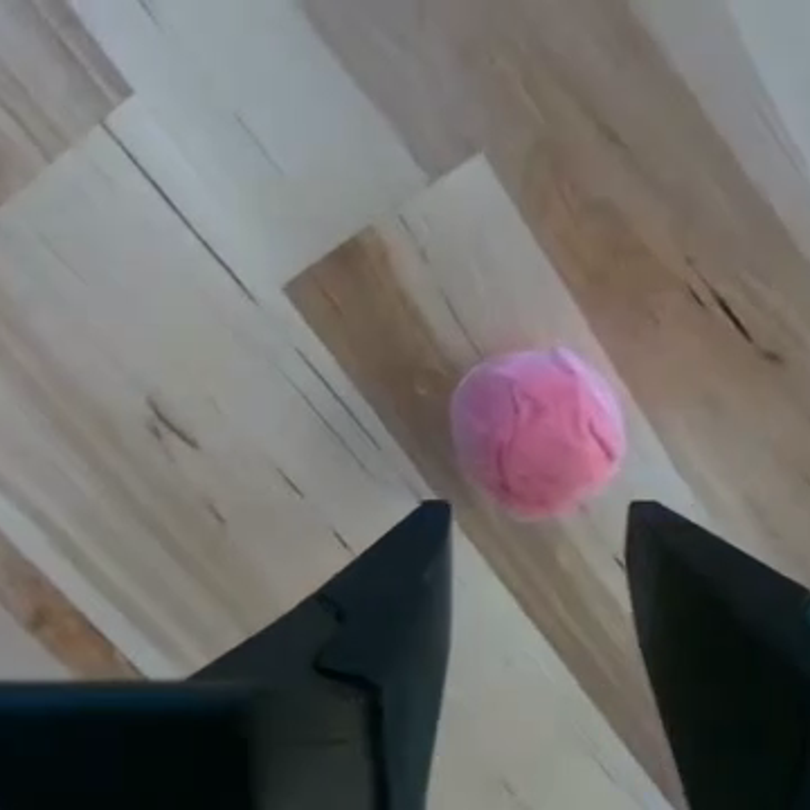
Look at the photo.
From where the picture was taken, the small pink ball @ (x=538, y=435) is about 12.1cm away.
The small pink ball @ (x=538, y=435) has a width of 3.0cm.
